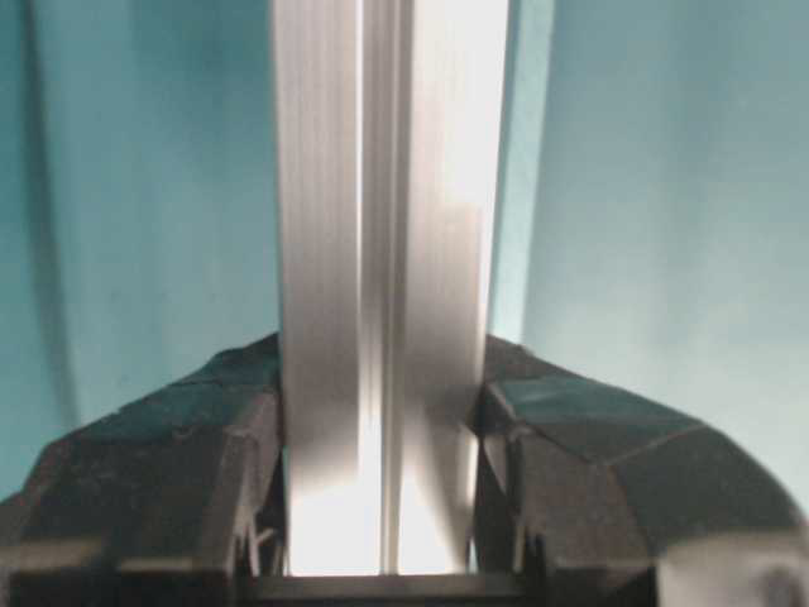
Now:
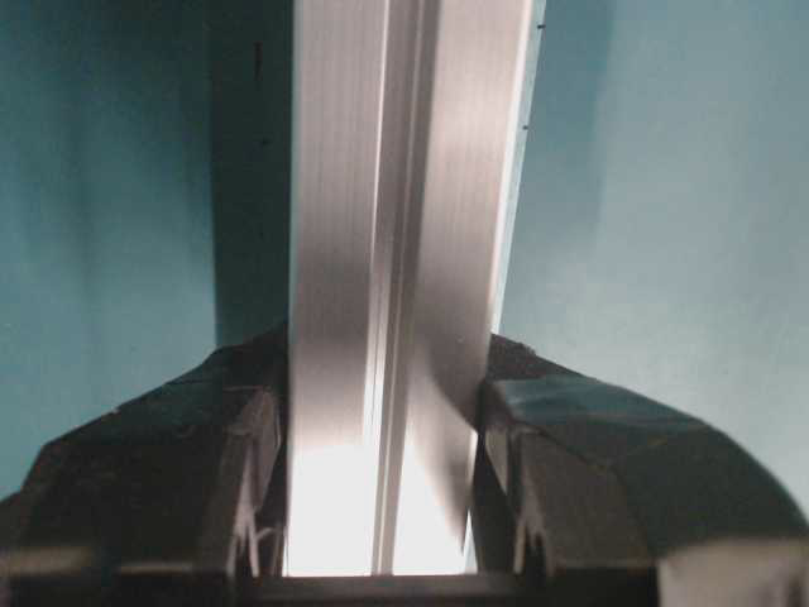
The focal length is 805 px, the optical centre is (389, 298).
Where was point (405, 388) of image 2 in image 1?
moved
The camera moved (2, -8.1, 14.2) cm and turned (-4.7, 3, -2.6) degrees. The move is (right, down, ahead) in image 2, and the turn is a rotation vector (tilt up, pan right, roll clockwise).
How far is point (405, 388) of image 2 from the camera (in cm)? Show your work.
In image 1: it moved, so can't triangulate
Depth by eye ≈ 11.8 cm
